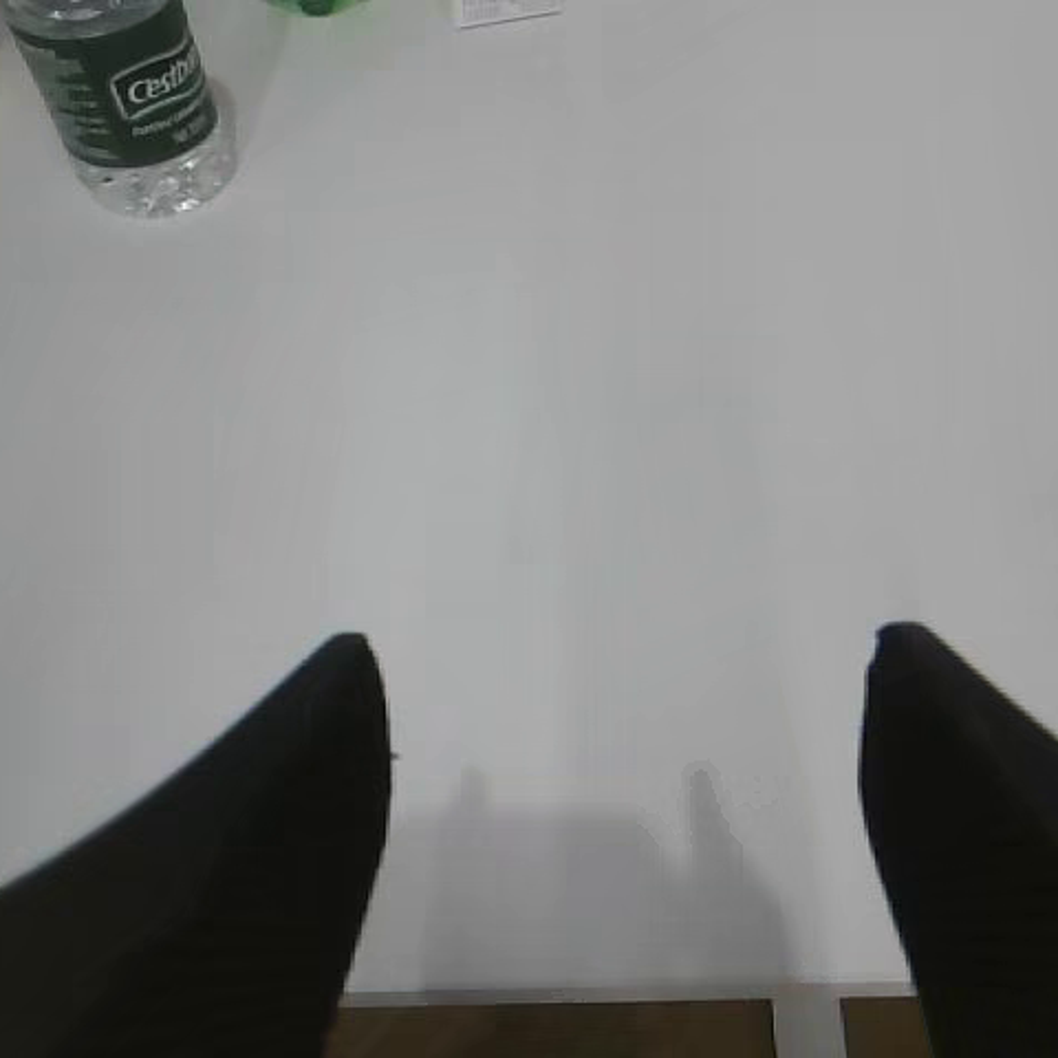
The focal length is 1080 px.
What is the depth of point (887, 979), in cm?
26.7
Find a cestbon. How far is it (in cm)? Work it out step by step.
Location: (120, 106)
Edge pixels: (54, 124), (200, 58)
Apparent size = √((200 − 54)² + (124 − 58)²) = 160 px
Real size ≈ 5.6 cm
Distance from the camera = focal length × real size ÷ apparent size = 1080 × 5.6 ÷ 160 = 37.8 cm
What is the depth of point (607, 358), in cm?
38.1
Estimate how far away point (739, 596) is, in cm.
32.7
